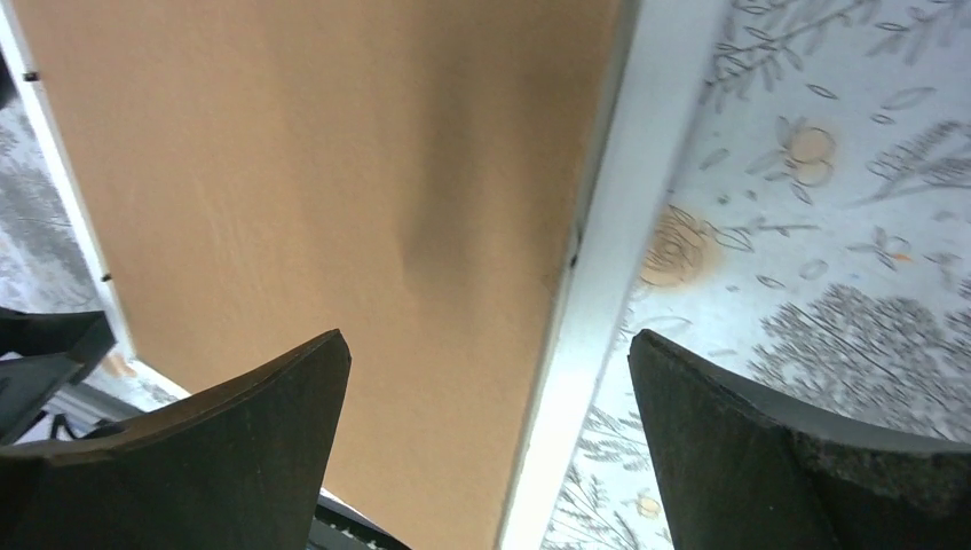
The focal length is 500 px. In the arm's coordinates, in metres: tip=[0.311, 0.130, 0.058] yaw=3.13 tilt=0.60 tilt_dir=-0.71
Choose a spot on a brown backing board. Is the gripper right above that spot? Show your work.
Brown backing board: pixel (325, 148)
Where the gripper would land: (535, 288)
Gap right in the image ≈ -0.088 m
Gap up in the image ≈ 0.041 m
Image right, in the arm's axes = (cos(yaw), sin(yaw)) = (cos(3.13), sin(3.13)) = (-1.000, 0.012)
Image up, in the arm's axes = (-sin(yaw), cos(yaw)) = (-0.012, -1.000)
Move = gap right × image right + gap up × image up = -0.088 × (-1.000, 0.012) + 0.041 × (-0.012, -1.000) = (0.088, -0.042) m
Target = tip + move = (0.311, 0.130) + (0.088, -0.042) = (0.399, 0.088) m
Length of the move = √(0.088² + (-0.042)²) = 0.098 m
Lined up (within 0.02 m)? 0.098 ≥ 0.02, so no
